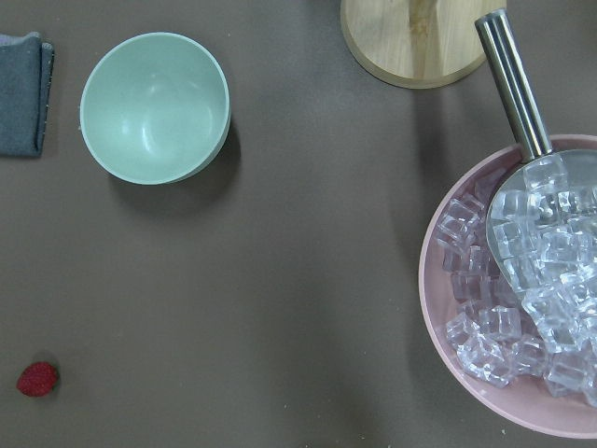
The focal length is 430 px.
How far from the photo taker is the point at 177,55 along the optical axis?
392 millimetres

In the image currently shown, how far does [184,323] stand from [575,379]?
320mm

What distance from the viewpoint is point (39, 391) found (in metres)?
0.40

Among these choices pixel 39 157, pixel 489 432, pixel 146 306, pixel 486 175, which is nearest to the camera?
pixel 486 175

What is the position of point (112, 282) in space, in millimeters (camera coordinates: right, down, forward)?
(-183, 58, 421)

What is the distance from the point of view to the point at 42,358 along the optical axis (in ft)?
1.39

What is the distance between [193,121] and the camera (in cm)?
41.6

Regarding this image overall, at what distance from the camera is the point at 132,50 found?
0.39 meters

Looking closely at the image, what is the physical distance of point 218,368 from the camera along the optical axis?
1.317ft

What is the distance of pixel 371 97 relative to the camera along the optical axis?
40.5cm

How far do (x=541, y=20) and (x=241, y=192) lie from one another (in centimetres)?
31.9

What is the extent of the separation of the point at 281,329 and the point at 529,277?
0.693 ft

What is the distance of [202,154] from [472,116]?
250 mm

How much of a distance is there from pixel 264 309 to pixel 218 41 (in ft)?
0.88

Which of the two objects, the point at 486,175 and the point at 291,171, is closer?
the point at 486,175

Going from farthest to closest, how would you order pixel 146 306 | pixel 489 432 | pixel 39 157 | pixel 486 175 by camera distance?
pixel 39 157 → pixel 146 306 → pixel 489 432 → pixel 486 175

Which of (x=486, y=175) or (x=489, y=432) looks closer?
(x=486, y=175)

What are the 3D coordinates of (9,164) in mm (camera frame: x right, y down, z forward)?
(-300, -60, 445)

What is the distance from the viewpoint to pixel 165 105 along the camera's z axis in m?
0.42

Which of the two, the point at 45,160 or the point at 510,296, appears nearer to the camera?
the point at 510,296

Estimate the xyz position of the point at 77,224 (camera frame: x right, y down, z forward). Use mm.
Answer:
(-221, 2, 431)

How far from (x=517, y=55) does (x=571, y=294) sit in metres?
0.16

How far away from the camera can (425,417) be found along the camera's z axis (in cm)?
37.6
